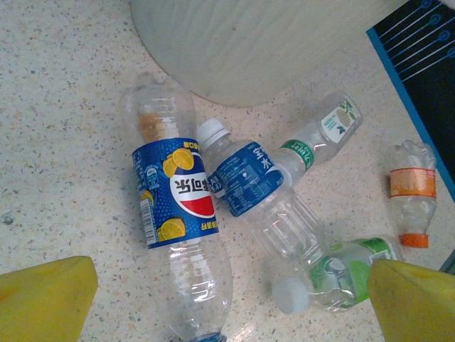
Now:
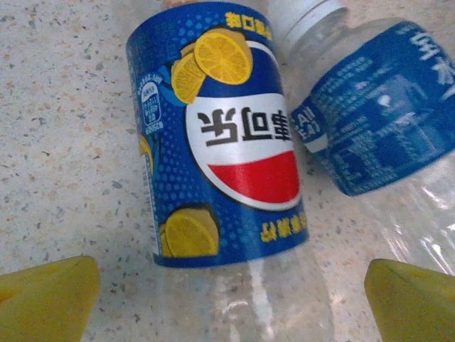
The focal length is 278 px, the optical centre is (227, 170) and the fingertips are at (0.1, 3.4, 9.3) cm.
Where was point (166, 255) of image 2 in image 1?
[161, 241]
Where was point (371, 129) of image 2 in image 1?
[241, 186]
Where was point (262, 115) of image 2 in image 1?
[199, 181]
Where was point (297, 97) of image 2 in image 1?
[210, 171]
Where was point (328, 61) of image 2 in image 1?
[223, 157]
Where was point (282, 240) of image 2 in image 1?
[209, 230]
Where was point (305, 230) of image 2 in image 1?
[217, 228]
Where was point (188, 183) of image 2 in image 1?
[171, 208]
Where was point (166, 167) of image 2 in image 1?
[161, 203]
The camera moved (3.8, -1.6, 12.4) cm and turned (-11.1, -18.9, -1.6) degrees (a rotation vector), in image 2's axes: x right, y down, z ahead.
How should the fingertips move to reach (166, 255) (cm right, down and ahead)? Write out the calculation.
Match in image 1: (161, 241)
Lens distortion: small
With the camera's turn undone = (161, 241) rotated by (11.1, 18.9, 1.6) degrees = (254, 184)
Parallax in x = 254 - 166 = 88 px
Pixels from centre = 254 - 227 = 27 px
Depth = (focal length * move right - pixels from centre * move ahead) / parallax = (278 * 3.8 - 27 * 12.4) / 88 = (1056.4 - 334.8) / 88 = 721.6 / 88 = 8.2 cm
Right of the camera = (x - centre x) * depth / focal length = (166 - 227) * 8.2 / 278 = -1.8 cm
Down from the camera = (y - centre y) * depth / focal length = (255 - 170) * 8.2 / 278 = 2.5 cm
From the fingertips = (right, down, depth) - fingertips = (-1.8, 2.5, 8.2) - (0.1, 3.4, 9.3) = (-1.9, -0.9, -1.1) cm
Would the fingertips close on that exact spot? maybe
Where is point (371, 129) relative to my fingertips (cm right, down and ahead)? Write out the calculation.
Match in image 1: (241, 186)
Lens distortion: small
With the camera's turn undone = (241, 186) rotated by (11.1, 18.9, 1.6) degrees = (339, 132)
Parallax in x = 339 - 371 = -32 px
Pixels from centre = 339 - 227 = 112 px
Depth = (focal length * move right - pixels from centre * move ahead) / parallax = (278 * 3.8 - 112 * 12.4) / (-32) = (1056.4 - 1388.8) / (-32) = -332.4 / (-32) = 10.4 cm
Right of the camera = (x - centre x) * depth / focal length = (371 - 227) * 10.4 / 278 = 5.4 cm
Down from the camera = (y - centre y) * depth / focal length = (129 - 170) * 10.4 / 278 = -1.5 cm
From the fingertips = (right, down, depth) - fingertips = (5.4, -1.5, 10.4) - (0.1, 3.4, 9.3) = (5.3, -4.9, 1.1) cm
Would the fingertips close on that exact spot? no
